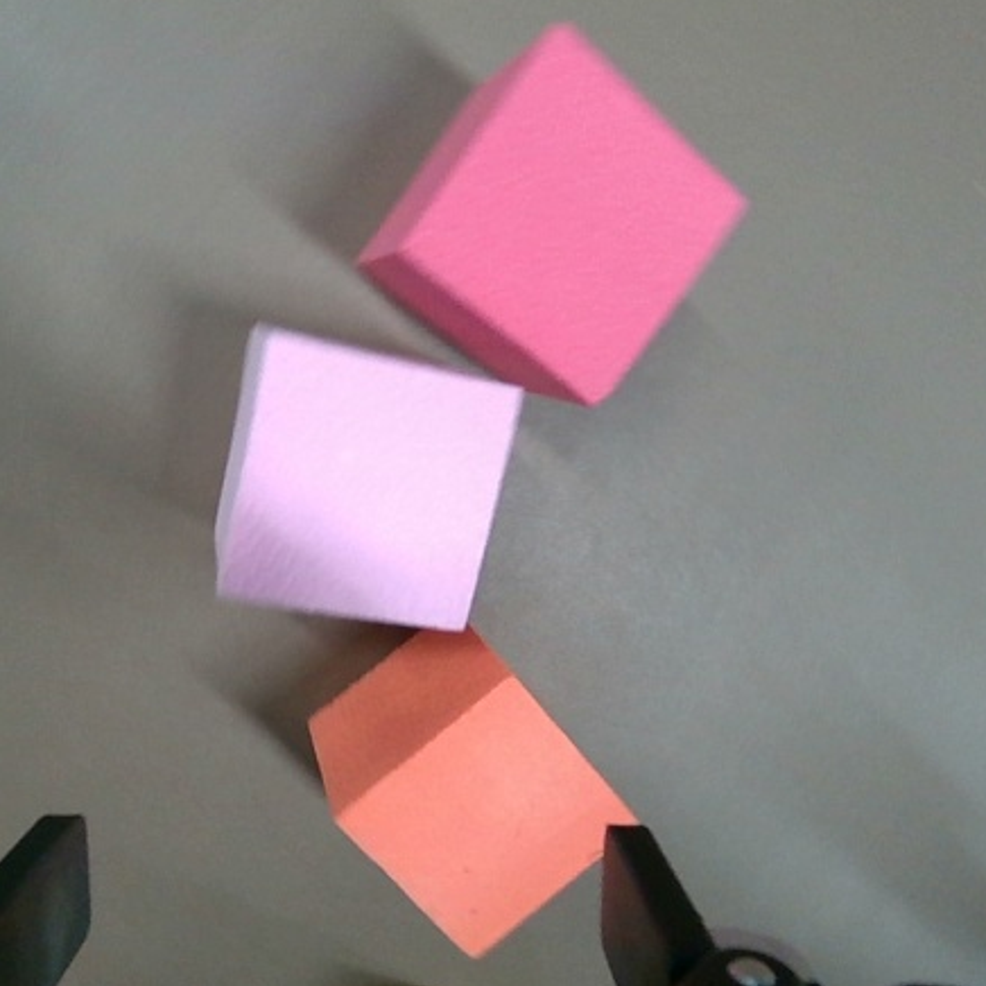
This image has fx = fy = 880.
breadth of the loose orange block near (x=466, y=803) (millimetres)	82
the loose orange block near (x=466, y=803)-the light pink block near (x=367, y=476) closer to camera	light pink block
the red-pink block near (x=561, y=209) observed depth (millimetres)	195
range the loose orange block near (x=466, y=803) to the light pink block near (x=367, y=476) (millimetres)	92
